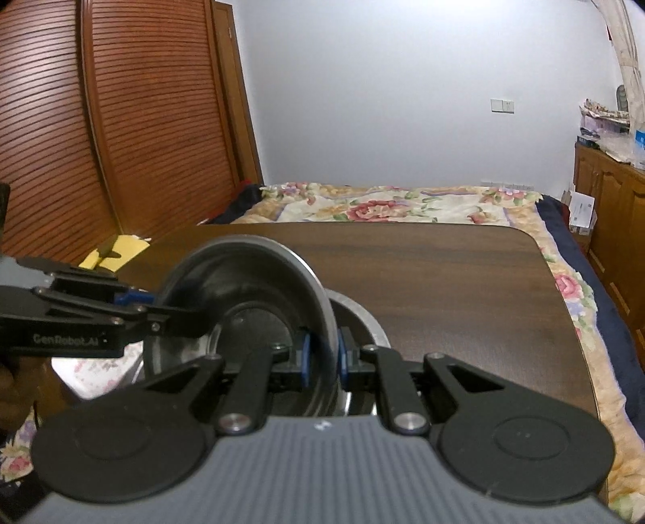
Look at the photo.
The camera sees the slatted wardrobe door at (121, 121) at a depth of 764 millimeters.
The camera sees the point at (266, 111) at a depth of 2079 millimeters.
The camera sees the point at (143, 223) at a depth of 940 millimeters.
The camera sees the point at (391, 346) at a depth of 225 millimeters.
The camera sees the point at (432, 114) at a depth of 1702 millimeters.
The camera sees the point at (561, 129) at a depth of 1366 millimeters.
